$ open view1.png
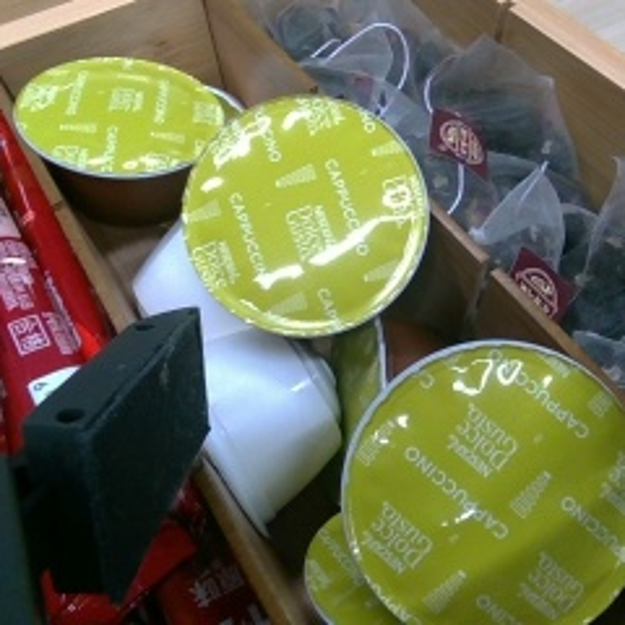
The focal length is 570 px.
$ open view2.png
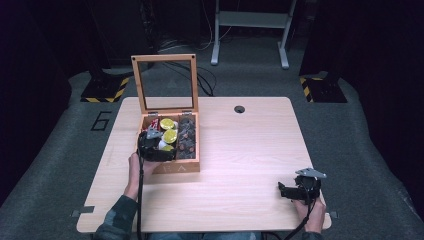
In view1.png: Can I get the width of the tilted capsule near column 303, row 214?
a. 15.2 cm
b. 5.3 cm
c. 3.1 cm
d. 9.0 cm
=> b. 5.3 cm
